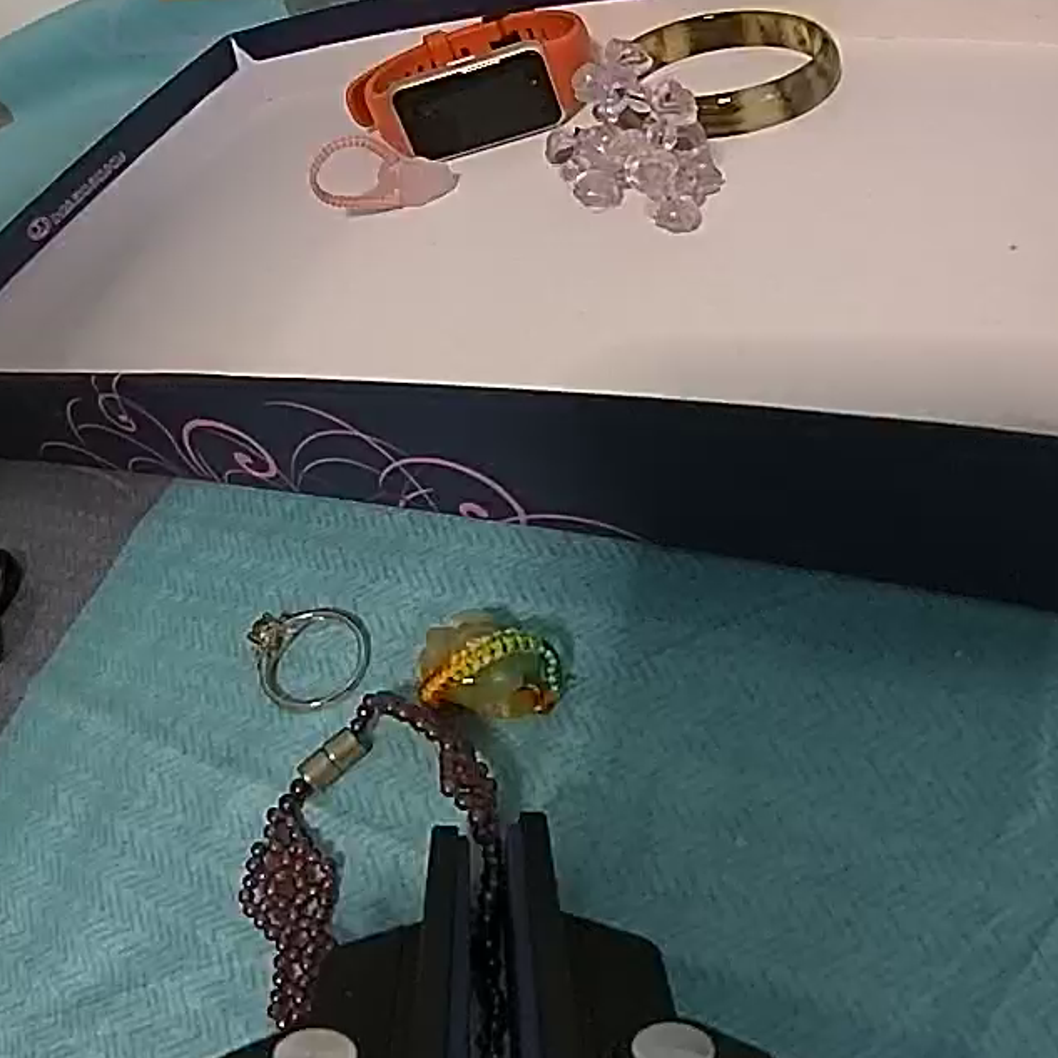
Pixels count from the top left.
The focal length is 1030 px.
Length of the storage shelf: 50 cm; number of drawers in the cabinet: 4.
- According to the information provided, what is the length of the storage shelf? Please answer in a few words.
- 50 cm
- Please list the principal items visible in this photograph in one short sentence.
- The photograph shows a smartwatch, a bangle, a cluster of clear beads, several rings, a dark beaded strand, a shallow box and a black gripper.
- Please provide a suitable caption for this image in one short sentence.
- A gripper holds a piece of beaded jewellery on a teal cloth in front of a shallow box of accessories.
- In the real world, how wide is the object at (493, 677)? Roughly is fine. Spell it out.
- Fifteen millimetres
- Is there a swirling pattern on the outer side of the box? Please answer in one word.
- Yes
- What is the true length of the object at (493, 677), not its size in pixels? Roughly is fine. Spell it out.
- Twenty-one millimetres
